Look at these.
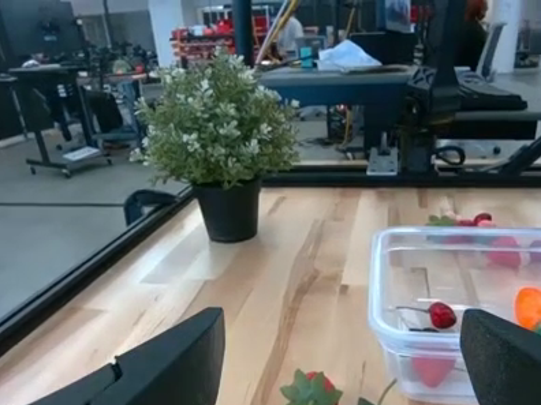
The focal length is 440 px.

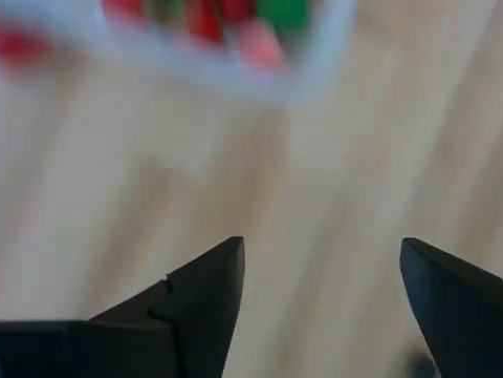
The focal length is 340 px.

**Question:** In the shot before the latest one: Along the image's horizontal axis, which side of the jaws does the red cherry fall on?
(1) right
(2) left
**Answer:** (1)

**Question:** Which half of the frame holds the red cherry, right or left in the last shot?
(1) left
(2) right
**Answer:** (1)

